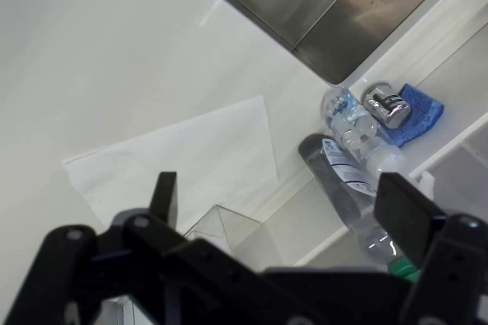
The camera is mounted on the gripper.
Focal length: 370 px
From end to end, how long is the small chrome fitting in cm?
roughly 6.6 centimetres
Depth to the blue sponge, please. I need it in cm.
roughly 49.0 centimetres
